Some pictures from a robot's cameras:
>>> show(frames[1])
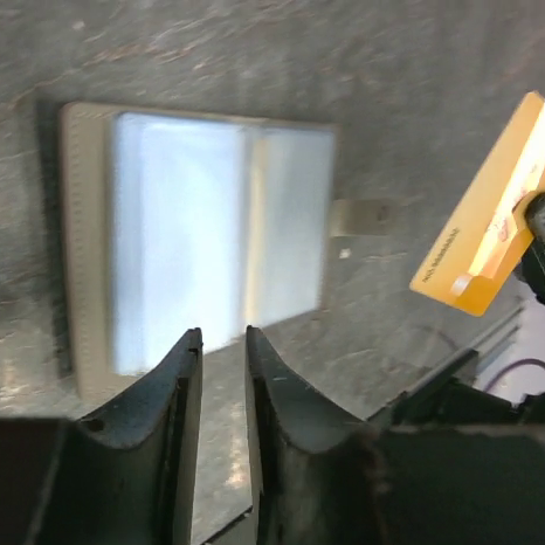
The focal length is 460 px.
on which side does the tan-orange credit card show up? right
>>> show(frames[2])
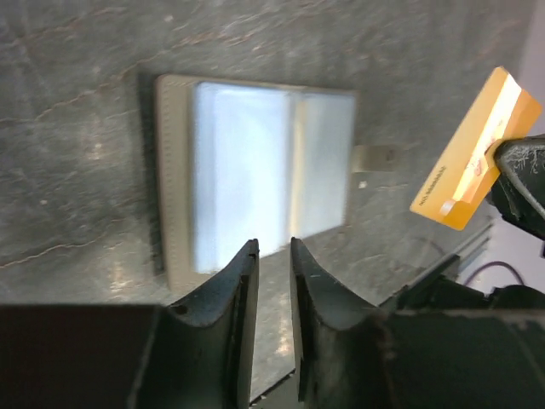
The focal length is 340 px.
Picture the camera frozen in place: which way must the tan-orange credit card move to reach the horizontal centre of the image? left
